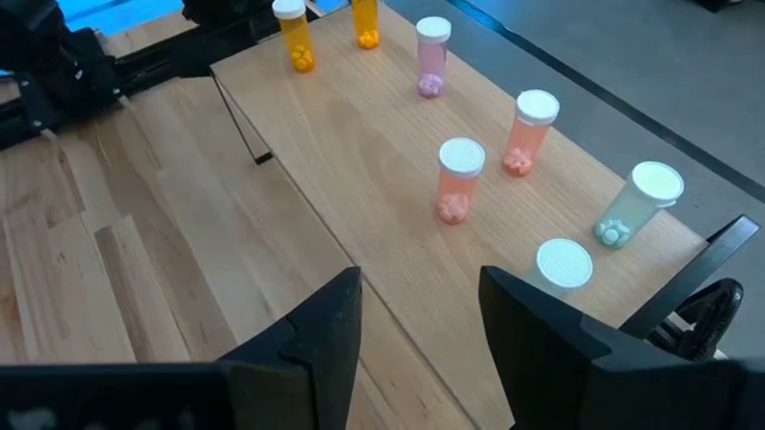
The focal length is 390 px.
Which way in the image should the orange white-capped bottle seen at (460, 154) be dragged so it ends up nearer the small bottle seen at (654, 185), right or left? right
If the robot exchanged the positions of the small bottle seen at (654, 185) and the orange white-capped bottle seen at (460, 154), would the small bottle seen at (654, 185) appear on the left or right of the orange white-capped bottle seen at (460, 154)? left
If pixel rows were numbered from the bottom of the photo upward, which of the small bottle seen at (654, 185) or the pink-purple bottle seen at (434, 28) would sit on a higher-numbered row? the pink-purple bottle
